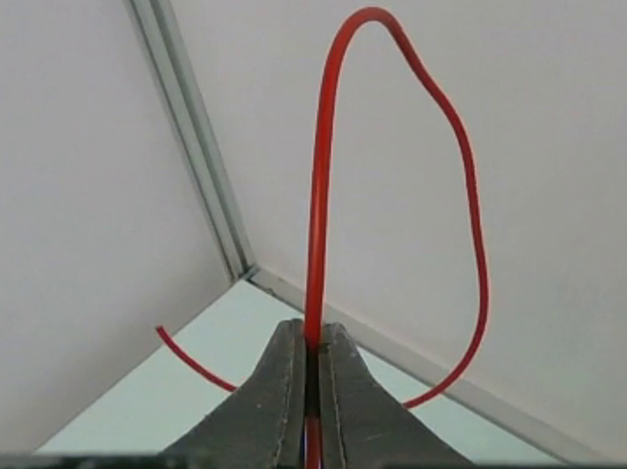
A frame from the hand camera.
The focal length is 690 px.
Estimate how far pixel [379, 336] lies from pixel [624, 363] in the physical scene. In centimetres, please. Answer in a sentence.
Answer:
Measured in 3D, the distance from pixel [624, 363] to pixel [379, 336] is 28.6 cm.
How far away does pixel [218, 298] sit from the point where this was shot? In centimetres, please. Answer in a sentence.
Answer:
The distance from the camera to pixel [218, 298] comes out to 87.9 cm.
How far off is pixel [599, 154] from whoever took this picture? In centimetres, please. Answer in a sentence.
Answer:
The camera is separated from pixel [599, 154] by 41.2 cm.
